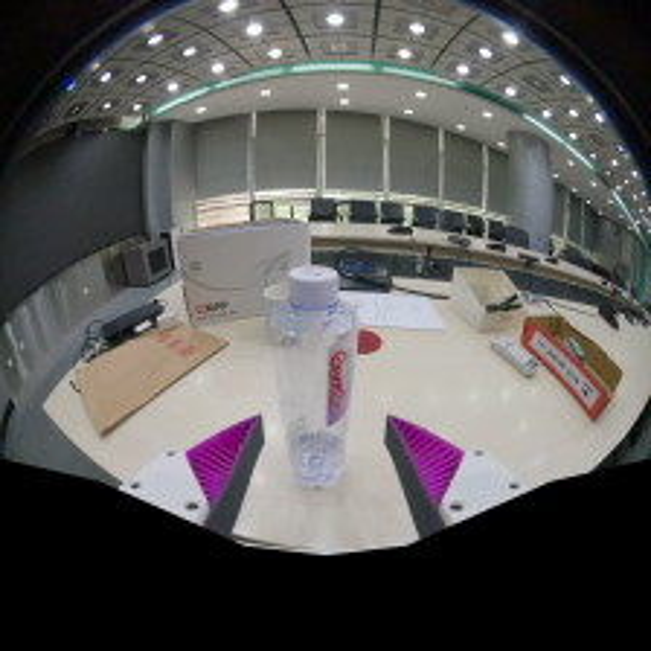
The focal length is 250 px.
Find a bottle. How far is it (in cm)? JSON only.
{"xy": [312, 332], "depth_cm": 15.4}
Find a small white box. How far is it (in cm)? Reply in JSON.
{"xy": [472, 289], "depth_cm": 61.5}
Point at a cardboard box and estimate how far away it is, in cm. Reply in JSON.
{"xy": [225, 268], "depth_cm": 52.7}
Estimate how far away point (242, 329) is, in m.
0.557
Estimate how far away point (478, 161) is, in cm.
428.9
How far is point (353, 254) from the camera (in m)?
1.867
